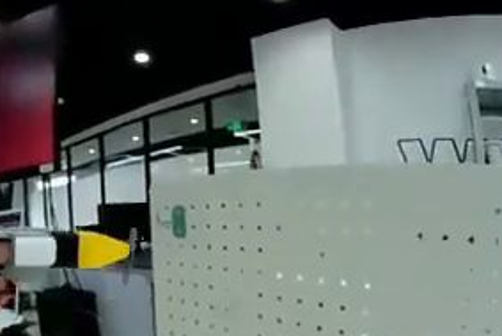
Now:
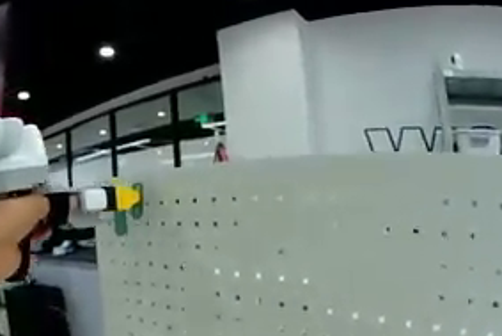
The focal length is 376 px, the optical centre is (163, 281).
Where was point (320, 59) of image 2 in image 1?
[353, 68]
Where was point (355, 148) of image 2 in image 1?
[388, 158]
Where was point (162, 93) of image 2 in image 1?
[196, 100]
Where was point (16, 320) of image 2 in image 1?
[47, 323]
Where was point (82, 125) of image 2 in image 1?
[115, 131]
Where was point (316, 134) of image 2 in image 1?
[350, 143]
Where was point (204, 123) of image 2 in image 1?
[237, 131]
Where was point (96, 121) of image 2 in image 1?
[129, 127]
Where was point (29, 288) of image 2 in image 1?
[64, 291]
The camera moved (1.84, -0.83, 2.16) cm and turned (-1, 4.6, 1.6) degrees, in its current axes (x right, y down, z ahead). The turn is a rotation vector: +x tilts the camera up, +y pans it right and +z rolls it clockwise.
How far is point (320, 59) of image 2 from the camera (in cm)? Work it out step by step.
Same point in image 1: (353, 68)
Lens distortion: too large to triangulate
Estimated depth ≈ 233.3 cm
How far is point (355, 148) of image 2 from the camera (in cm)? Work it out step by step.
Same point in image 1: (388, 158)
Lens distortion: too large to triangulate
Estimated depth ≈ 232.8 cm
